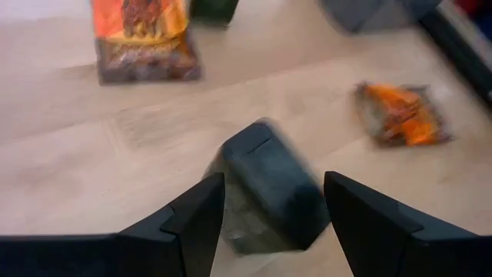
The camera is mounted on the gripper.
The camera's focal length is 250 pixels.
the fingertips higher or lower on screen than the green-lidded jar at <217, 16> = lower
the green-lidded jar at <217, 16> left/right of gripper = left
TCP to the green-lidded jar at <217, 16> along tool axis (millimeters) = 163
